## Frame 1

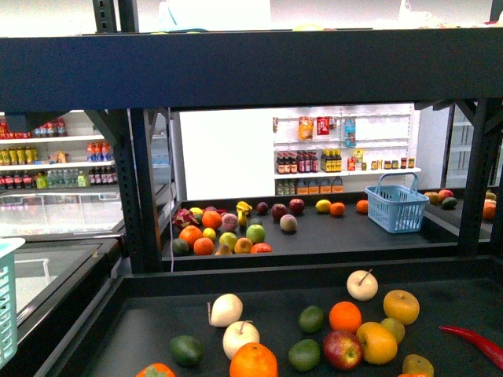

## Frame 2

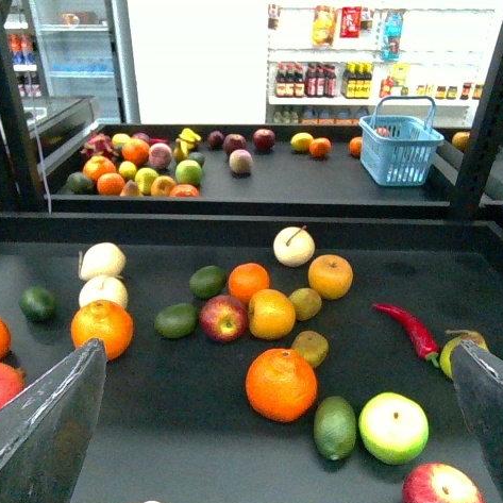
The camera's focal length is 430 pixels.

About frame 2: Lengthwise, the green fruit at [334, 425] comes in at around 7.9 cm.
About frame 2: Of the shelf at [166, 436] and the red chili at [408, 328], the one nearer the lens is the shelf.
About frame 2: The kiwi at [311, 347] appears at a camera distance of 66.0 cm.
